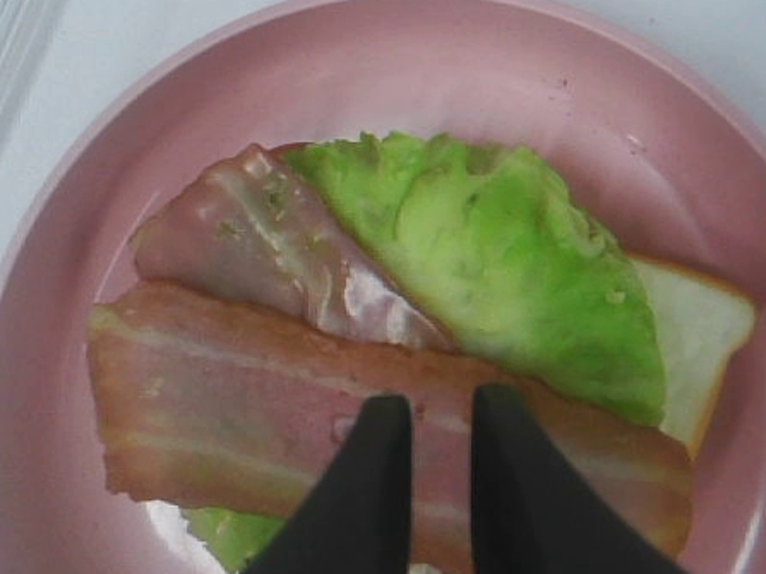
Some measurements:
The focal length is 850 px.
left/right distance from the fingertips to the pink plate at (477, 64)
1.6 cm to the right

